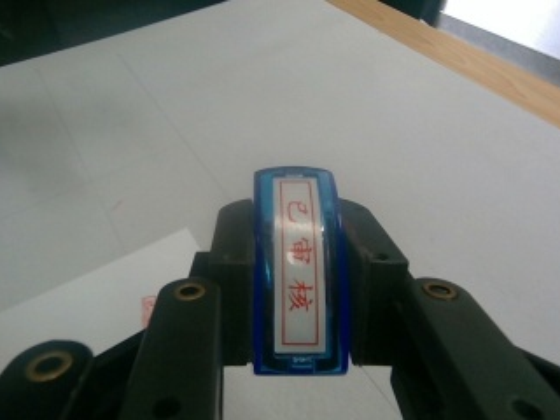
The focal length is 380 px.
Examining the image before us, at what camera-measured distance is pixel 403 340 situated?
0.073 meters

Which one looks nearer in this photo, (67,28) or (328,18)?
(328,18)

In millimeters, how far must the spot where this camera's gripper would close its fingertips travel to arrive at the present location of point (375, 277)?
42

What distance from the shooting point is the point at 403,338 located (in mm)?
73

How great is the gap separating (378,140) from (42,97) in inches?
14.19

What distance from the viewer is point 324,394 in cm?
22.1

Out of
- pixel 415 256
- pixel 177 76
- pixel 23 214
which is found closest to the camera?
pixel 415 256

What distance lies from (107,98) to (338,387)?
361 millimetres

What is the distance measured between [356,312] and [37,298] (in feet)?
0.845

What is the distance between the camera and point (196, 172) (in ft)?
1.092

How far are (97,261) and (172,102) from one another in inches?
7.74

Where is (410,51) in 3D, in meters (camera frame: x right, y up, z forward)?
(0.154, 0.189, 0.461)

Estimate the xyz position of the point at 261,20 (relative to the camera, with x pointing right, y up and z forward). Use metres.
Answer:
(-0.025, 0.254, 0.507)

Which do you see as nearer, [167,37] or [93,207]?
[93,207]

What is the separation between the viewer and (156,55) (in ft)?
1.493

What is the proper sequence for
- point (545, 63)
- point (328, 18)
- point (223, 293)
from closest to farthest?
1. point (223, 293)
2. point (328, 18)
3. point (545, 63)

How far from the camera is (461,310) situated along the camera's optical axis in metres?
0.067

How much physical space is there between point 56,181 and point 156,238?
12.0 centimetres

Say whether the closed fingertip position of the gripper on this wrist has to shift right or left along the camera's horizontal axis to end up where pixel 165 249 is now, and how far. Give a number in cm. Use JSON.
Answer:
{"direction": "left", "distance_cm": 8.9}

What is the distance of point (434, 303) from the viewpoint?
6.8cm

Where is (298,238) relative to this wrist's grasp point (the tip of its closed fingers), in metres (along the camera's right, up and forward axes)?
(0.002, 0.000, -0.027)

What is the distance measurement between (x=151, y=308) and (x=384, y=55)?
15.12 inches

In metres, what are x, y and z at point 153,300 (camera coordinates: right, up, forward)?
(-0.087, -0.062, 0.256)

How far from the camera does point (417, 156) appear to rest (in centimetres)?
34.8

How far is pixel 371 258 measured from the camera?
0.247ft

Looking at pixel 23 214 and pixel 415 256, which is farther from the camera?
pixel 23 214

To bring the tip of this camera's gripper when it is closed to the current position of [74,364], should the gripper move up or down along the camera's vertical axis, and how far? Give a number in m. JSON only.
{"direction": "down", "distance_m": 0.017}
